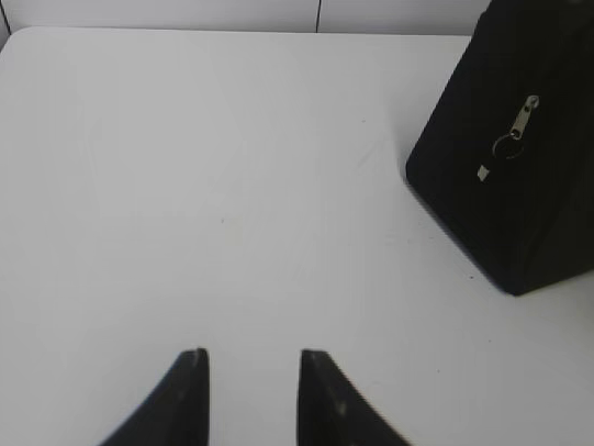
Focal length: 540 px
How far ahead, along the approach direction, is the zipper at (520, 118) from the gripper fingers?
The remaining forward travel before the fingers are even with the zipper at (520, 118) is 286 mm.
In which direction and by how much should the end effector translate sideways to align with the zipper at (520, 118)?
The arm's lateral step to align the jaws with the zipper at (520, 118) is 188 mm to the right.
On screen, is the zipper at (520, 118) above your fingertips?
Yes.
